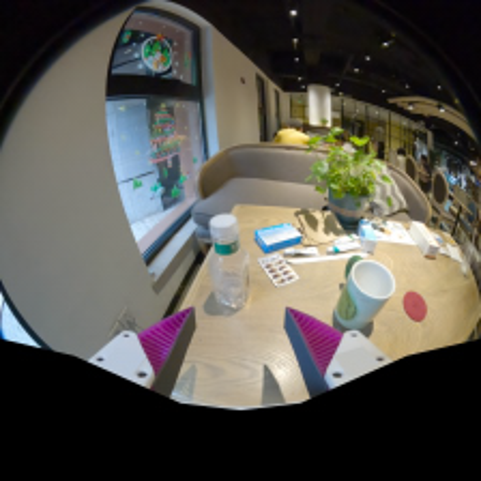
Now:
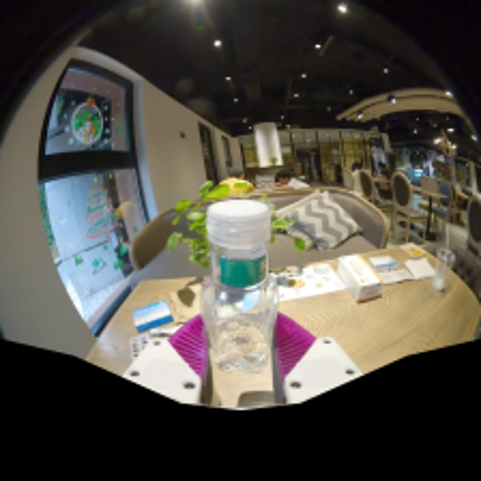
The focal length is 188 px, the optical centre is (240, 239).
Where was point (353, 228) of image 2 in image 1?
[403, 204]
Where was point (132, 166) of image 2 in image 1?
[197, 100]
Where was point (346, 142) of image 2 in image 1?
[393, 125]
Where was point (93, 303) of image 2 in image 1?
[145, 231]
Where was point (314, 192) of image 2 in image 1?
[375, 162]
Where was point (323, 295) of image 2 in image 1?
[404, 244]
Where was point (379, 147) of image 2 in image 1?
[422, 140]
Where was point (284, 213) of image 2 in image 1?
hidden
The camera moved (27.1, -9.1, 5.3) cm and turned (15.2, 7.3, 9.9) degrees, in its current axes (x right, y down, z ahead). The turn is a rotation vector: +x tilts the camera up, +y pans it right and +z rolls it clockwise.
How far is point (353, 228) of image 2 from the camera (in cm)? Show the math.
Same point in image 1: (403, 204)
Lens distortion: too large to triangulate
Estimated depth ≈ 115.8 cm
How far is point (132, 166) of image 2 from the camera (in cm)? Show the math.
Same point in image 1: (197, 100)
Lens distortion: too large to triangulate
Estimated depth ≈ 142.8 cm
